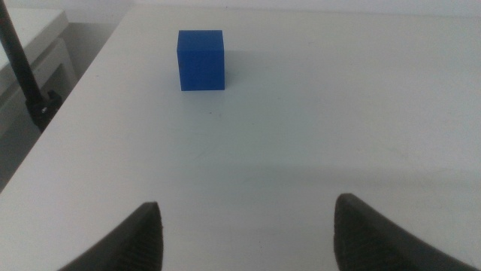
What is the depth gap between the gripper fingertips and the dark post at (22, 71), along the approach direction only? The forward offset of the dark post at (22, 71) from the gripper's fingertips along the gripper's pointing direction is 33.5 centimetres.
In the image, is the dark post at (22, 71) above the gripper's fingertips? Yes.
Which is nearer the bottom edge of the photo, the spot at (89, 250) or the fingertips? The spot at (89, 250) is nearer the bottom of the photo than the fingertips.
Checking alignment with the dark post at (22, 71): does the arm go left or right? To grasp the dark post at (22, 71), the jaws have to slide left.
